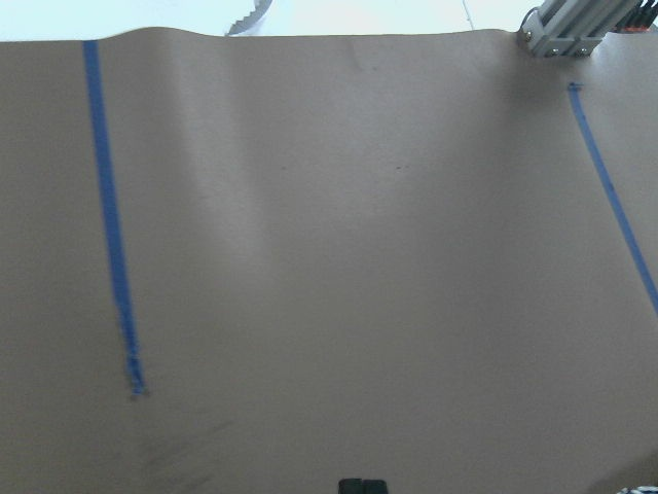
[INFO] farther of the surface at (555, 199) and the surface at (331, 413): The surface at (555, 199).
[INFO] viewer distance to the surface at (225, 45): 370 mm.
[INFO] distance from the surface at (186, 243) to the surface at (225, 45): 163 mm.
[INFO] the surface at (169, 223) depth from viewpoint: 319 mm.
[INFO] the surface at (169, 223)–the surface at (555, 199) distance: 302 mm.
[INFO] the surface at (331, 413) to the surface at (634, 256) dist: 281 mm.
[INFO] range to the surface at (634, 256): 391 mm.
